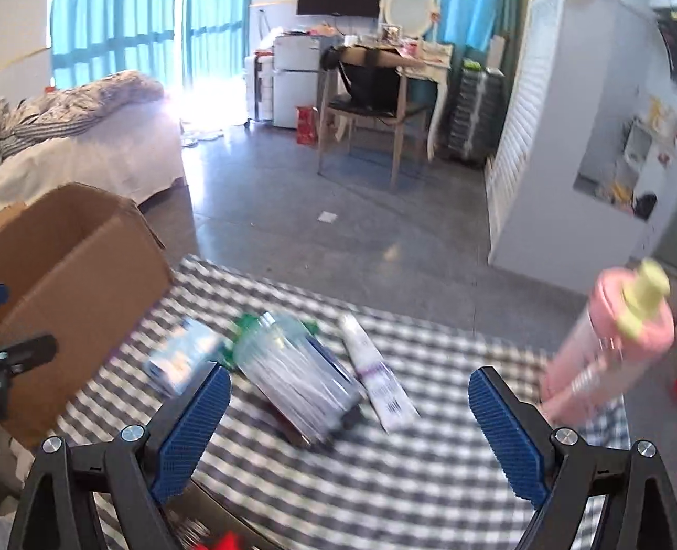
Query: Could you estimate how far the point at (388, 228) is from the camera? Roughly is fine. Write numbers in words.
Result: One hundred forty-one centimetres.
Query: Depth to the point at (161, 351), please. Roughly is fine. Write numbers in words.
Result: Twenty-seven centimetres.
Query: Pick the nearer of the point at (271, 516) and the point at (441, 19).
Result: The point at (271, 516).
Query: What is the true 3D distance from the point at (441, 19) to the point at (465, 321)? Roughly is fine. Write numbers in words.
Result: Two hundred twenty-four centimetres.
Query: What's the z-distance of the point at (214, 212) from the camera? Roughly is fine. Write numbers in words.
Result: One hundred forty-eight centimetres.
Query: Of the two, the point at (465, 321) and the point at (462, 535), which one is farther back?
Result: The point at (465, 321).
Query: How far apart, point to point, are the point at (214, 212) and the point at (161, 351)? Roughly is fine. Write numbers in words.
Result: One hundred thirty-five centimetres.
